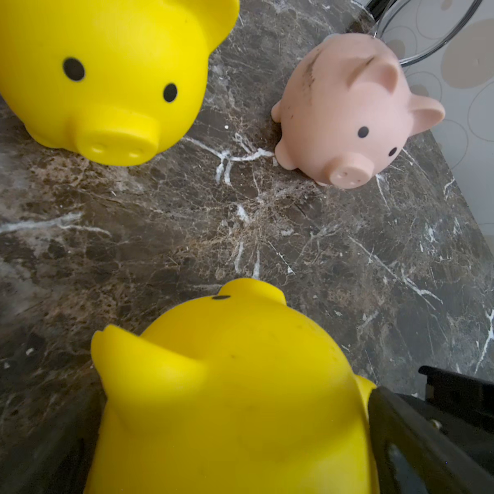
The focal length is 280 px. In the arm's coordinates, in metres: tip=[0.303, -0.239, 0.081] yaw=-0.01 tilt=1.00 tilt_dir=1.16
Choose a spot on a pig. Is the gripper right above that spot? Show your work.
Pig: pixel (99, 67)
Going straight down, the gripper lands at: (232, 403)
Error right in the picture ≈ -0.062 m
Error up in the picture ≈ 0.107 m
Picture right, in the arm's axes = (cos(yaw), sin(yaw)) = (cos(-0.01), sin(-0.01)) = (1.000, -0.010)
Picture up, in the arm's axes = (-sin(yaw), cos(yaw)) = (0.010, 1.000)
Move = error right × picture right + error up × picture up = -0.062 × (1.000, -0.010) + 0.107 × (0.010, 1.000) = (-0.061, 0.108) m
New position = tip + move = (0.303, -0.239) + (-0.061, 0.108) = (0.242, -0.131) m
Distance to move = √((-0.061)² + 0.108²) = 0.124 m
Lined up (within 0.02 m)? 0.124 ≥ 0.02, so no
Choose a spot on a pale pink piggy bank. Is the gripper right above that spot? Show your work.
Pale pink piggy bank: pixel (349, 112)
Going straight down, the gripper lands at: (232, 403)
Error right in the picture ≈ 0.091 m
Error up in the picture ≈ 0.171 m
Picture right, in the arm's axes = (cos(yaw), sin(yaw)) = (cos(-0.01), sin(-0.01)) = (1.000, -0.010)
Picture up, in the arm's axes = (-sin(yaw), cos(yaw)) = (0.010, 1.000)
Move = error right × picture right + error up × picture up = 0.091 × (1.000, -0.010) + 0.171 × (0.010, 1.000) = (0.093, 0.170) m
New position = tip + move = (0.303, -0.239) + (0.093, 0.170) = (0.396, -0.069) m
Distance to move = √(0.093² + 0.170²) = 0.194 m
Lined up (within 0.02 m)? 0.194 ≥ 0.02, so no
